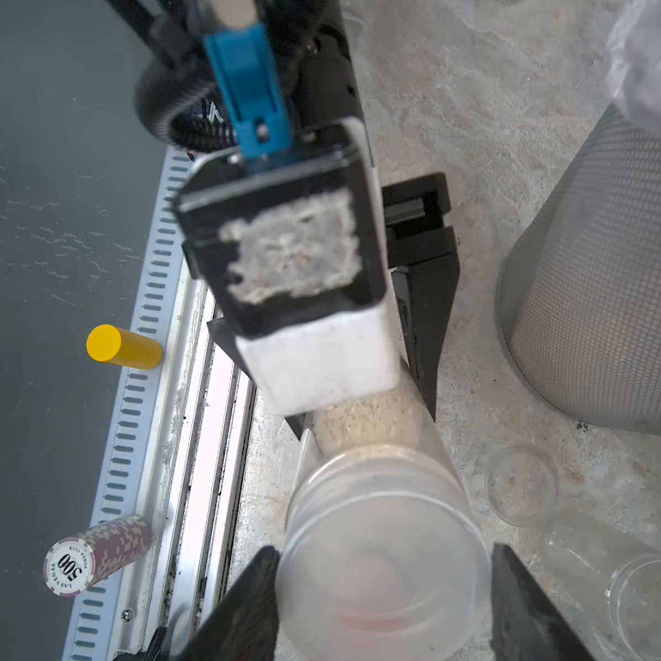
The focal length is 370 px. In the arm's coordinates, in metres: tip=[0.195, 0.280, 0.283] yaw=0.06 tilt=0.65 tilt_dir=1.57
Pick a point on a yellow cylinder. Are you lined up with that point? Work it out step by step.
Yellow cylinder: at (124, 347)
Where the gripper would land if lowered straight down: (366, 461)
Offset right in the picture ≈ -0.213 m
Offset up in the picture ≈ 0.094 m
Picture right, in the arm's axes = (cos(yaw), sin(yaw)) = (cos(0.06), sin(0.06)) = (0.998, 0.060)
Picture up, in the arm's axes = (-sin(yaw), cos(yaw)) = (-0.060, 0.998)
Move = offset right × picture right + offset up × picture up = -0.213 × (0.998, 0.060) + 0.094 × (-0.060, 0.998) = (-0.218, 0.081) m
Goal = tip + move = (0.195, 0.280) + (-0.218, 0.081) = (-0.023, 0.361) m
Distance to move = √((-0.218)² + 0.081²) = 0.233 m
Lined up (within 0.02 m)? 0.233 ≥ 0.02, so no
